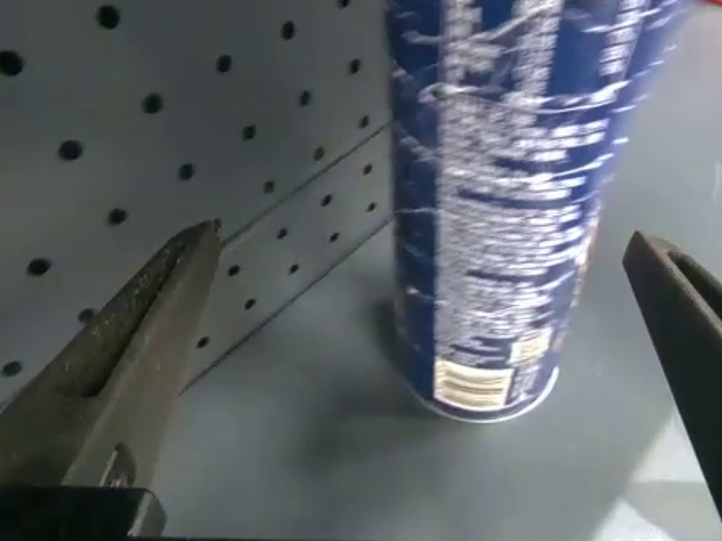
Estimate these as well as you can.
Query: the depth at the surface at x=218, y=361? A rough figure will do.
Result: About 22 centimeters from the camera.
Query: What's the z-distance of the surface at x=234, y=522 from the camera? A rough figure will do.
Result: It's about 18 centimeters away.
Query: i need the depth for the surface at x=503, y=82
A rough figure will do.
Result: Close to 10 centimeters.
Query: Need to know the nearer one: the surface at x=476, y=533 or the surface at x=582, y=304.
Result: The surface at x=476, y=533 is in front.
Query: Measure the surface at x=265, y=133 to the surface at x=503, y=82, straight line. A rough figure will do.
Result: Roughly 10 centimeters in a straight line.
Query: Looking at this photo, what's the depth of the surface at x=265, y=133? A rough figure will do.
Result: 18 centimeters from the camera.
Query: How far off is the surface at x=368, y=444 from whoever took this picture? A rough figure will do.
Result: Close to 20 centimeters.
